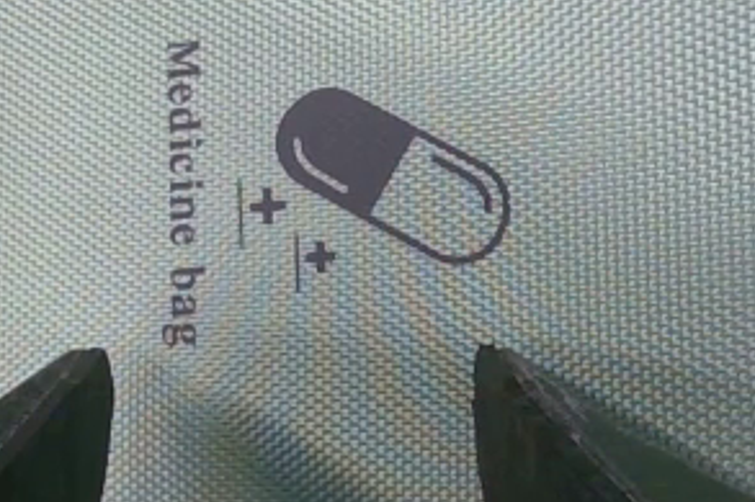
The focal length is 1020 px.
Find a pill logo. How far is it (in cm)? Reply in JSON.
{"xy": [346, 150], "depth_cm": 16.0}
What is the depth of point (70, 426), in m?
0.124
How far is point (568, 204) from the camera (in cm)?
14.7
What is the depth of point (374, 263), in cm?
15.6
